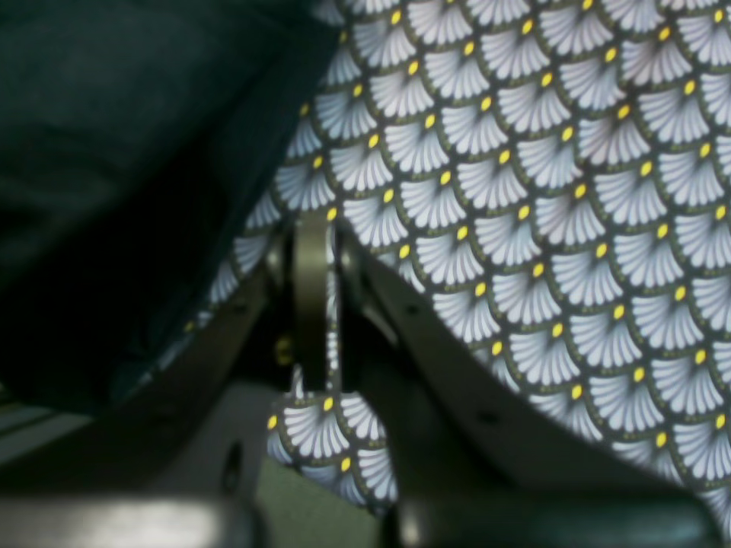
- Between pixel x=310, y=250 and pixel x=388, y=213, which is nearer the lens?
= pixel x=310, y=250
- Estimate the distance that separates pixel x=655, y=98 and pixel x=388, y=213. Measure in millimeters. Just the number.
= 126
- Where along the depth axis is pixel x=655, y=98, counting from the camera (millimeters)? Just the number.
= 194
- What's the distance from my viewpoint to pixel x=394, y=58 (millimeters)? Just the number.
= 201
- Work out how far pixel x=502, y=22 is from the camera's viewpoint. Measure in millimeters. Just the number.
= 199
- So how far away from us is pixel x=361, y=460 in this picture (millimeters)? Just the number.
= 191
